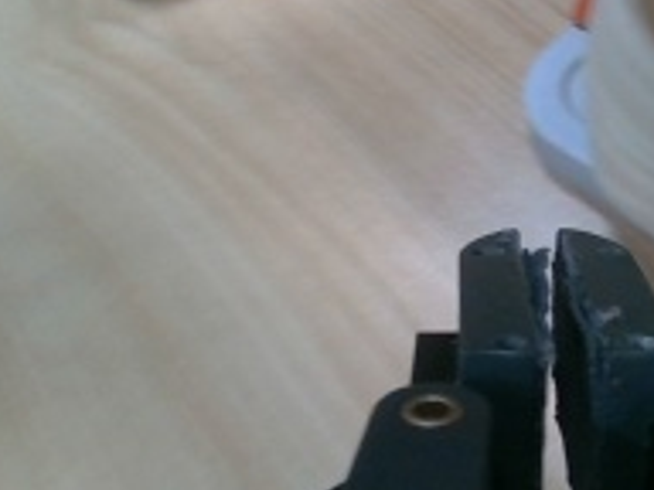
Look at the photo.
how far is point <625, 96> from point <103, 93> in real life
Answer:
190 mm
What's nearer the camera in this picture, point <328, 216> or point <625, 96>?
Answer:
Point <625, 96>
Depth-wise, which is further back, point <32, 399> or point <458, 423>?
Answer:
Point <32, 399>
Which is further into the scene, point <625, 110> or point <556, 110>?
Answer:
Point <556, 110>
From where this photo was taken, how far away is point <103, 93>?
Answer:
259 mm
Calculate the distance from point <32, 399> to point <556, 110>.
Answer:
148 mm
